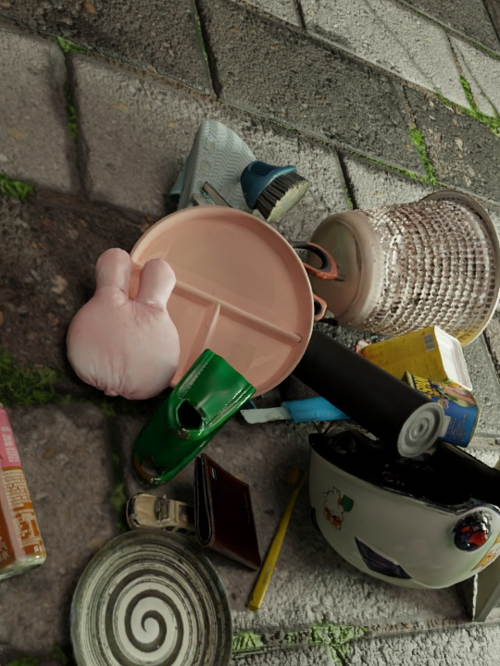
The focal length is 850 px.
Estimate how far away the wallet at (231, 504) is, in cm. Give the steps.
Opposite edges: (201, 453), (257, 571)
Actual span ≈ 13.5 cm
Span in the image = √((257 − 201)² + (571 − 453)²) = 131 px
Depth = focal length × actual span ÷ span in the image = 850 × 13.5 ÷ 131 = 87.6 cm
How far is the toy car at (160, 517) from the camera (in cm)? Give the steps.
Opposite edges: (125, 509), (193, 518)
Actual span ≈ 6.9 cm
Span in the image = √((193 − 125)² + (518 − 509)²) = 69 px
Depth = focal length × actual span ÷ span in the image = 850 × 6.9 ÷ 69 = 85.0 cm
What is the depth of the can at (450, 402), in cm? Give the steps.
Opposite edges: (422, 377), (465, 447)
Actual span ≈ 9.7 cm
Span in the image = √((465 − 422)² + (447 − 377)²) = 82 px
Depth = focal length × actual span ÷ span in the image = 850 × 9.7 ÷ 82 = 100.5 cm
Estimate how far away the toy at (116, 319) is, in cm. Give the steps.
Opposite edges: (123, 249), (123, 397)
Actual span ≈ 15.6 cm
Span in the image = 397 − 249 = 148 px
Depth = focal length × actual span ÷ span in the image = 850 × 15.6 ÷ 148 = 89.6 cm
